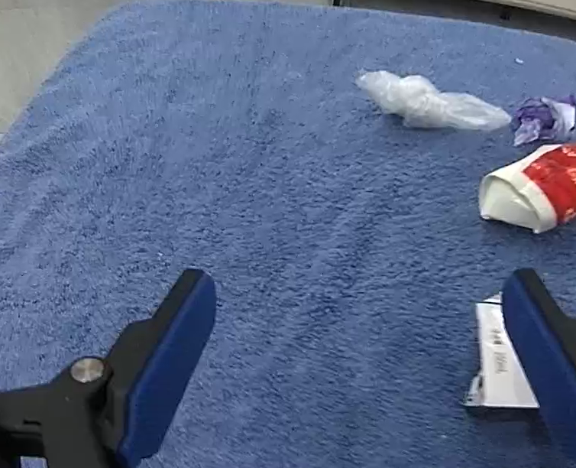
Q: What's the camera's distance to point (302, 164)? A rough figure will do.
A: Its depth is about 298 millimetres.
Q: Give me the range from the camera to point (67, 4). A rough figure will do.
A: The depth is 1567 millimetres.
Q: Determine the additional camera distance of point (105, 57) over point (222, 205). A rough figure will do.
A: It's 105 millimetres deeper.
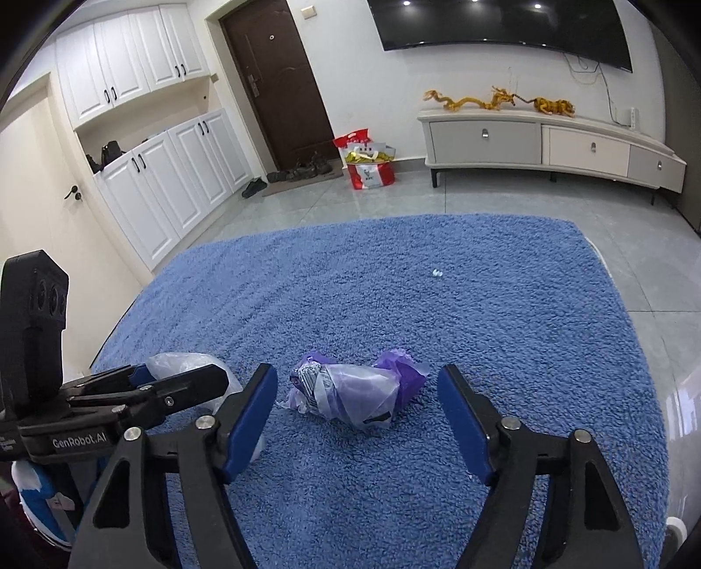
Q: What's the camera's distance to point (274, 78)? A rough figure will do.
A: Its depth is about 1761 millimetres.
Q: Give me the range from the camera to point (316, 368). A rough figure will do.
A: The depth is 122 millimetres.
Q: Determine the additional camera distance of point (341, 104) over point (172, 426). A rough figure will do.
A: It's 1220 millimetres deeper.
